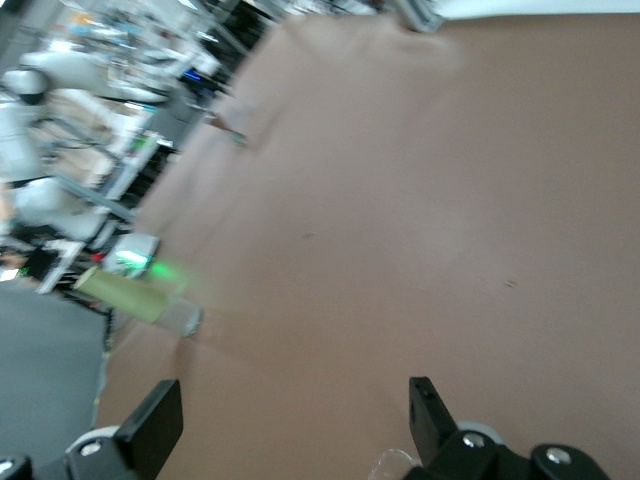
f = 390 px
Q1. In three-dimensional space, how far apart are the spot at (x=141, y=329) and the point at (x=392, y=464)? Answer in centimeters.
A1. ~88.4 centimetres.

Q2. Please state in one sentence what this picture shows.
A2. The picture shows a mostly bare brown surface viewed from above, with black gripper parts at the bottom edge and blurred robotic equipment at the upper left.

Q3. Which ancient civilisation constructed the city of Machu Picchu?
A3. The Inca civilisation

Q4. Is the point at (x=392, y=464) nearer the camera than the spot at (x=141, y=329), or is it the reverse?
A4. The point at (x=392, y=464).

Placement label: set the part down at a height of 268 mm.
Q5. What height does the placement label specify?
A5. 268 mm

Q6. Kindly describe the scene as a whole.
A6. A broad brown surface fills most of the view, with a green cylindrical object that has a greyish end near its left side. White robotic arm sections and cluttered equipment appear blurred at the upper left. Two black gripper parts with metal screws are visible along the bottom.

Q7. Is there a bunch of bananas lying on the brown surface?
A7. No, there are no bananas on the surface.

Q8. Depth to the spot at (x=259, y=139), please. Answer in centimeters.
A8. ~114.4 centimetres.

